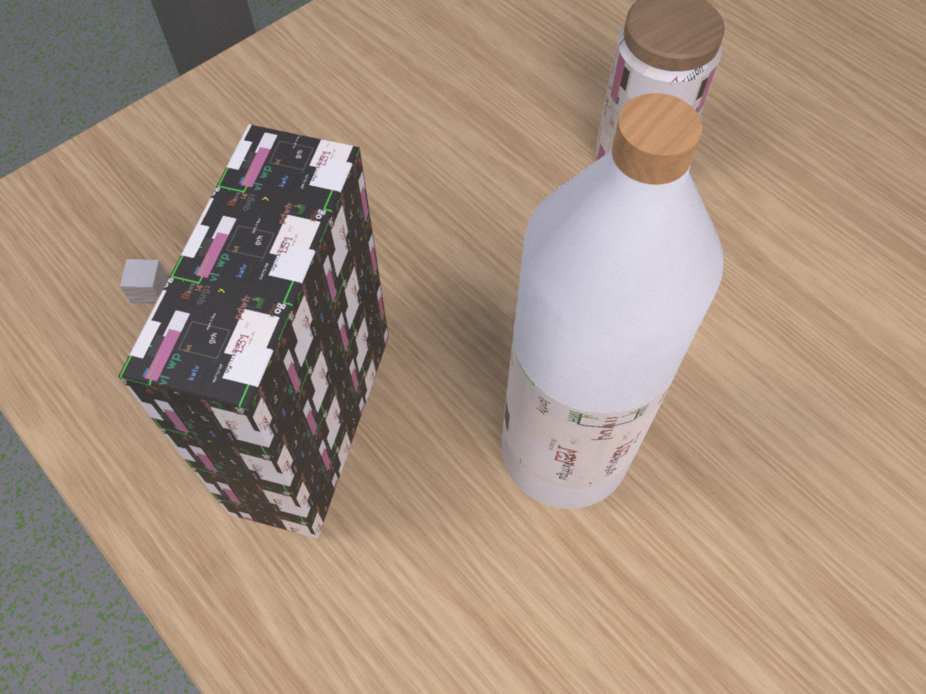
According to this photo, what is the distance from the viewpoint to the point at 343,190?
1.399ft

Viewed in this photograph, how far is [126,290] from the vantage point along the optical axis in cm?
61.3

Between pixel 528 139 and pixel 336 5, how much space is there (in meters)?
0.24

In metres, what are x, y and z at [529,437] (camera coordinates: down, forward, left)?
(0.052, 0.483, -0.038)

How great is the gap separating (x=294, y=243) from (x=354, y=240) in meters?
0.07

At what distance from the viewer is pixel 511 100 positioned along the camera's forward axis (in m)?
0.73

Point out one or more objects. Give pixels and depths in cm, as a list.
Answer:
- block (143, 280): 61.1 cm

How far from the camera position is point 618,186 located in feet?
1.04

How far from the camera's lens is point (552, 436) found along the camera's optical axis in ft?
1.50

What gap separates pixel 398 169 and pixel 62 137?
4.837 feet

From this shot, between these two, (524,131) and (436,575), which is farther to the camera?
(524,131)

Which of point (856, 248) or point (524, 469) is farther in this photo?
point (856, 248)

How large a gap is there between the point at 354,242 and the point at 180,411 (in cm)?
13.6

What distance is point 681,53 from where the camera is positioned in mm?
564

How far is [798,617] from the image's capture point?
0.52 metres

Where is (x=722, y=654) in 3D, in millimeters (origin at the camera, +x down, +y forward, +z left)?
(187, 511, -158)

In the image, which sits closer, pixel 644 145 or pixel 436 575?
pixel 644 145

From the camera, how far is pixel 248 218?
16.30 inches
